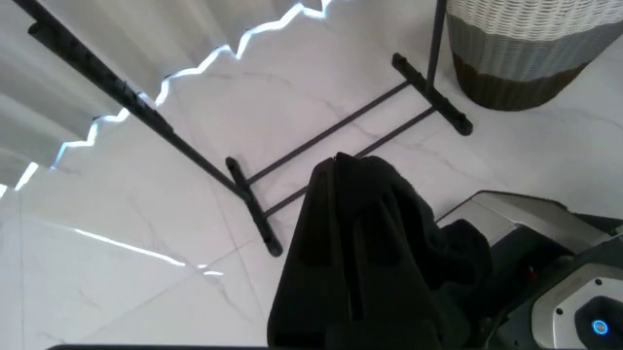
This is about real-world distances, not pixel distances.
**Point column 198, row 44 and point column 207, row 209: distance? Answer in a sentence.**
The distance from point column 198, row 44 to point column 207, row 209 is 71.0 cm.

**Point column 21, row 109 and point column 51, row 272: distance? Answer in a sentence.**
The distance from point column 21, row 109 to point column 51, row 272 is 60.0 cm.

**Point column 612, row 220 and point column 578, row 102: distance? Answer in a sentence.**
The distance from point column 612, row 220 to point column 578, row 102 is 52.6 cm.

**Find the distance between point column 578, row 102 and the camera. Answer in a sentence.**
The estimated depth of point column 578, row 102 from the camera is 96.4 cm.

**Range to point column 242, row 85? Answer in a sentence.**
From the lens, point column 242, row 85 is about 130.0 cm away.

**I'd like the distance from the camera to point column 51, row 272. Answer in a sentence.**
Along the camera's viewing axis, point column 51, row 272 is 112.7 cm out.

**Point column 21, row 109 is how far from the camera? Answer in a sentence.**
From the viewpoint of this photo, point column 21, row 109 is 113.8 cm away.

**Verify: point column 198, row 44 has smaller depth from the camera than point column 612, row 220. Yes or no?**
No

